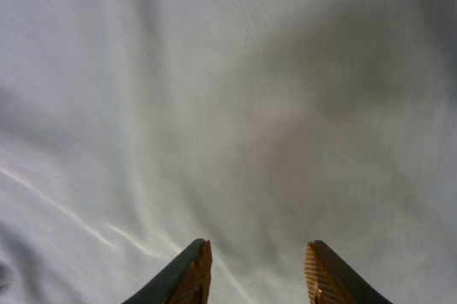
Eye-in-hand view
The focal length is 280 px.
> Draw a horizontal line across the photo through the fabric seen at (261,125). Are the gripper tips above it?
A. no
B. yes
A
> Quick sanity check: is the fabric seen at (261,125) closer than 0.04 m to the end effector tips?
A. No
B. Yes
A
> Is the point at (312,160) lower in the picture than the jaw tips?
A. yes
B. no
B
